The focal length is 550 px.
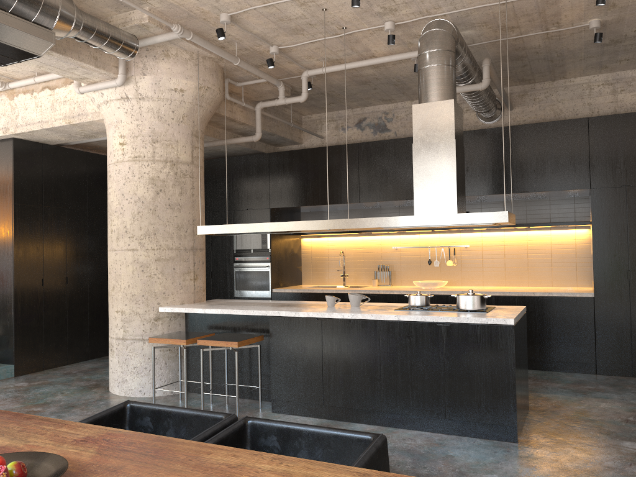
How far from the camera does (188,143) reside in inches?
240

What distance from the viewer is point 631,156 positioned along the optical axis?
6.30 m

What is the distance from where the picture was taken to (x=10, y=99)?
22.3ft

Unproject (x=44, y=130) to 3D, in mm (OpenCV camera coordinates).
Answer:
(-3298, -1299, 6640)

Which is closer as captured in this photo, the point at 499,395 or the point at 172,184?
the point at 499,395

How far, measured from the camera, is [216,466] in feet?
6.21

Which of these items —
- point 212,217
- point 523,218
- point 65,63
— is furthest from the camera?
point 212,217

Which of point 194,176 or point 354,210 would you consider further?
point 354,210

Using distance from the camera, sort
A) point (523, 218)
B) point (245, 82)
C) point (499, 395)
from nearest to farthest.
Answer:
1. point (499, 395)
2. point (245, 82)
3. point (523, 218)

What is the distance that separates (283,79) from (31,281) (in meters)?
4.20

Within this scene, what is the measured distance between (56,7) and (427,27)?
3098 mm

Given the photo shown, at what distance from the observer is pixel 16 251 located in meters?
6.96

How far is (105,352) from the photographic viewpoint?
26.9 feet

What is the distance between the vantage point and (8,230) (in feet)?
22.9

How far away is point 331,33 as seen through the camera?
19.0ft

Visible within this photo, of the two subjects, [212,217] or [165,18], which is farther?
[212,217]

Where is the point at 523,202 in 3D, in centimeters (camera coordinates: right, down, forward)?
(289, -50, 775)

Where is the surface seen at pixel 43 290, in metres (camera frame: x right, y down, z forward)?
(-3.64, 0.69, 7.29)

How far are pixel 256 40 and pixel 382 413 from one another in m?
4.03

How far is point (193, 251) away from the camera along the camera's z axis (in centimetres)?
612

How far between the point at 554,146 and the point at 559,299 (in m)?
1.85

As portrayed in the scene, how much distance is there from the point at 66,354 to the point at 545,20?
23.6 feet

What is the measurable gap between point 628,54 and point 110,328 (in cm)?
686
